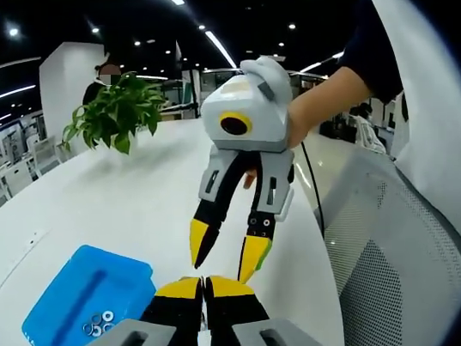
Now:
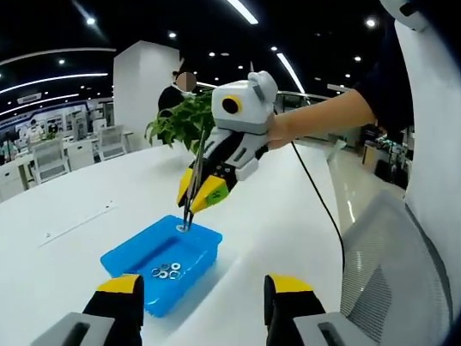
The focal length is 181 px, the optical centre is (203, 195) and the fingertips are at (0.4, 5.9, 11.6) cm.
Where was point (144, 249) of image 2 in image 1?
[67, 300]
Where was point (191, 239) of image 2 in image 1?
[118, 271]
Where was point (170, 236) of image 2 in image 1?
[93, 272]
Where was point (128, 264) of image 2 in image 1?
[54, 326]
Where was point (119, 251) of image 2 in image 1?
[38, 311]
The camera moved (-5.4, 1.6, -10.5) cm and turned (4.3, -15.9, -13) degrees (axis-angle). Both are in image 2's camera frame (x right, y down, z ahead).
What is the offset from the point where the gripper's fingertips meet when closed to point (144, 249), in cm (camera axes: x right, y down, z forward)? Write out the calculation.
Same point in image 1: (67, 300)
Lens distortion: too large to triangulate
Depth by eye ≈ 30.2 cm
Right of the camera ≈ -10.4 cm
Down from the camera ≈ 9.6 cm
Offset = (right, down, depth) − fingertips = (-10.4, 9.6, 30.2) − (0.4, 5.9, 11.6) = (-10.8, 3.7, 18.6) cm
Between the fingers? no
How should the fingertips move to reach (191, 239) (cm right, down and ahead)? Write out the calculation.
Same point in image 1: (118, 271)
Lens distortion: too large to triangulate
Depth by eye ≈ 33.1 cm
Right of the camera = (x − centre x) × depth ÷ focal length = (191 − 203) × 33.1 ÷ 181 = -2.2 cm
Down from the camera = (y − centre y) × depth ÷ focal length = (239 − 195) × 33.1 ÷ 181 = 8.0 cm
Offset = (right, down, depth) − fingertips = (-2.2, 8.0, 33.1) − (0.4, 5.9, 11.6) = (-2.6, 2.1, 21.5) cm
Between the fingers? no
